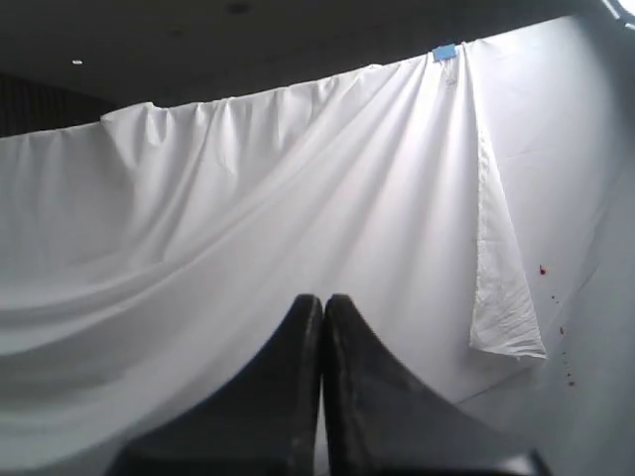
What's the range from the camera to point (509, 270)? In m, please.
~1.10 m
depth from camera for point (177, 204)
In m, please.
~1.32 m
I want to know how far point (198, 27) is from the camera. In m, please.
~3.70 m
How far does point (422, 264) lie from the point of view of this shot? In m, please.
~1.15 m
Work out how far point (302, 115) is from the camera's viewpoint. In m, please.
~1.25 m
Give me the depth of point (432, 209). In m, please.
~1.15 m
